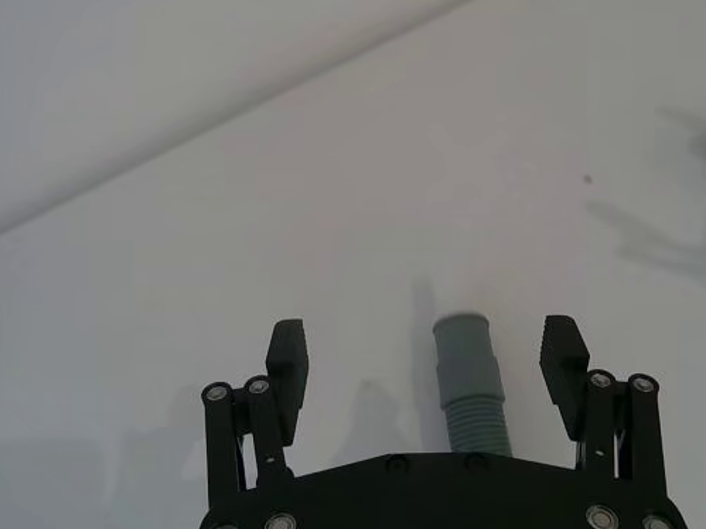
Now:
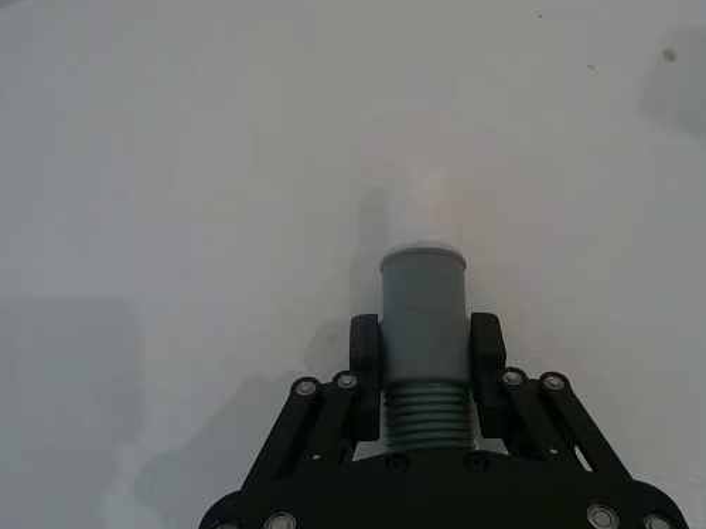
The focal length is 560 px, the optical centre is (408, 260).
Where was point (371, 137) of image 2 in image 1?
[421, 246]
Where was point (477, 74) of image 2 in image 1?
[496, 197]
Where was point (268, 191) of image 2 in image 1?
[349, 287]
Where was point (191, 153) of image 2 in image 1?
[293, 262]
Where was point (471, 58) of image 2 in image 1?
[491, 186]
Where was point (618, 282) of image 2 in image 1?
[606, 341]
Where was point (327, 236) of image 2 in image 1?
[392, 317]
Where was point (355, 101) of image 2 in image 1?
[409, 220]
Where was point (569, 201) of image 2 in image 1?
[567, 285]
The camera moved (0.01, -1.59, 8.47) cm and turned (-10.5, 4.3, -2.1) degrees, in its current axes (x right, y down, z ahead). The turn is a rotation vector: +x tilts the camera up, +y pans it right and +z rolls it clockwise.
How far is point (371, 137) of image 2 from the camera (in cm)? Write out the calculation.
Same point in image 1: (421, 246)
Lens distortion: small
Without the rotation = (421, 246) rotated by (10.5, -4.3, 2.1) degrees = (381, 141)
Shift in x = 381 - 371 = 10 px
Pixels from centre = 381 - 408 = -27 px
Depth = (focal length * move right - pixels from centre * move ahead) / shift = (560 * 0.01 - (-27) * 8.47) / 10 = (5.6 - (-228.69)) / 10 = 234.29 / 10 = 23.4 cm
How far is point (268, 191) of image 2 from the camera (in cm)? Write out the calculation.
Same point in image 1: (349, 287)
Lens distortion: small
Without the rotation = (349, 287) rotated by (10.5, -4.3, 2.1) degrees = (306, 181)
Shift in x = 306 - 268 = 38 px
Pixels from centre = 306 - 408 = -102 px
Depth = (focal length * move right - pixels from centre * move ahead) / shift = (560 * 0.01 - (-102) * 8.47) / 38 = (5.6 - (-863.94)) / 38 = 869.54 / 38 = 22.9 cm
